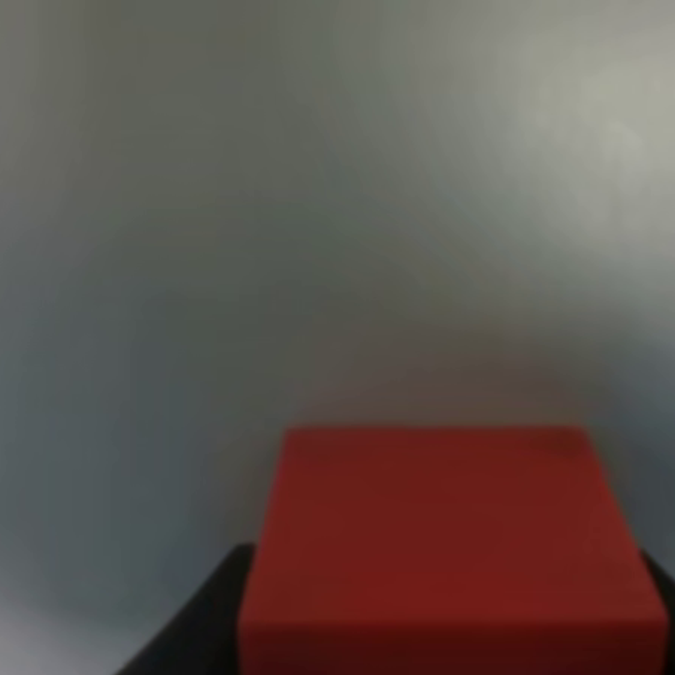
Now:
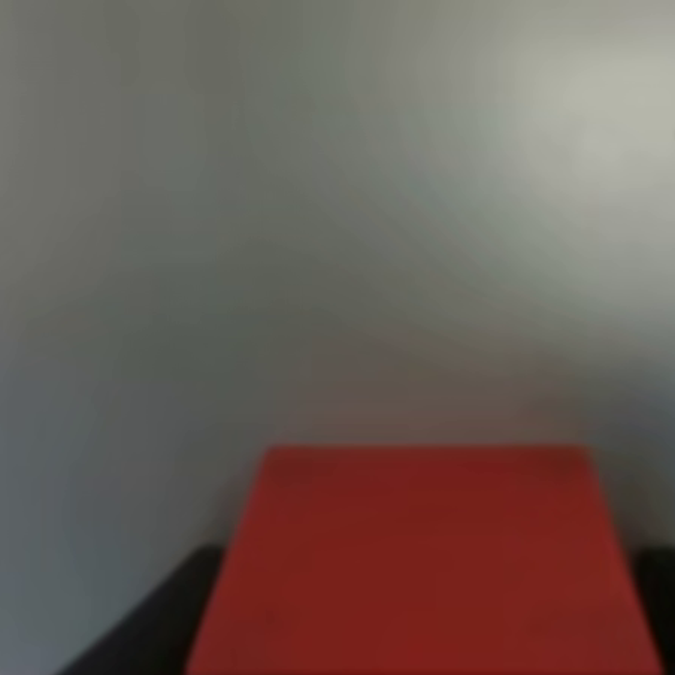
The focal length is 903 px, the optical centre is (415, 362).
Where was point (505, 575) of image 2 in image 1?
[525, 523]
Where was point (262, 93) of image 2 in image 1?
[325, 72]
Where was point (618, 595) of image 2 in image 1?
[628, 545]
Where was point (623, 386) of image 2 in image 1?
[638, 362]
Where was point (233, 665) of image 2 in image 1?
moved
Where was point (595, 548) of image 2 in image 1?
[607, 505]
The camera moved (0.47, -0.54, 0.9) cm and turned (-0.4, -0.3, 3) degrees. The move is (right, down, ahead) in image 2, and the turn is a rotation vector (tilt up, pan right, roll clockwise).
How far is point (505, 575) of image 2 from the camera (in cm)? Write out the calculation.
Match in image 1: (525, 523)
Lens distortion: small
Without the rotation = (525, 523) rotated by (0.4, 0.3, -3) degrees = (538, 511)
Disparity in y = 511 - 575 = -64 px
Pixels from centre = 511 - 362 = 149 px
Depth = (focal length · move down - pixels from centre · move ahead) / disparity = (903 · (-0.54) - 149 · 0.9) / (-64) = (-487.62 - 134.1) / (-64) = -621.72 / (-64) = 9.7 cm
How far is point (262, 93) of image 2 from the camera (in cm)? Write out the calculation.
Match in image 1: (325, 72)
Lens distortion: small
Without the rotation = (325, 72) rotated by (0.4, 0.3, -3) degrees = (314, 70)
Disparity in x = 314 - 262 = 52 px
Pixels from centre = 314 - 415 = -101 px
Depth = (focal length · move right - pixels from centre · move ahead) / disparity = (903 · 0.47 - (-101) · 0.9) / 52 = (424.41 - (-90.9)) / 52 = 515.31 / 52 = 9.9 cm
